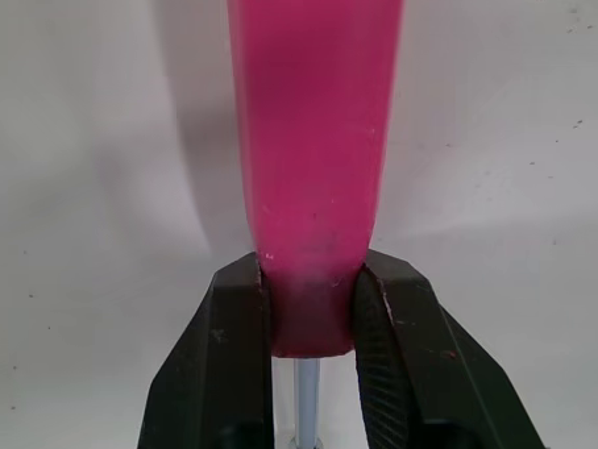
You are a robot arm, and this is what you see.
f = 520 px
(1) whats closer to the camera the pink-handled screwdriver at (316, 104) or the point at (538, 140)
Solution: pink-handled screwdriver at (316, 104)
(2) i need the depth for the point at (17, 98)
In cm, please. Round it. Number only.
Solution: 8
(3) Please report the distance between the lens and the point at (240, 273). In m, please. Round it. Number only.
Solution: 0.08
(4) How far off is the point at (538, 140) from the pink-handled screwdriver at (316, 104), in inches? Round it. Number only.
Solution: 2
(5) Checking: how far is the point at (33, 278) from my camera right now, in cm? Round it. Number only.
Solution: 10
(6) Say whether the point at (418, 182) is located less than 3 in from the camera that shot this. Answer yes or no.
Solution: no
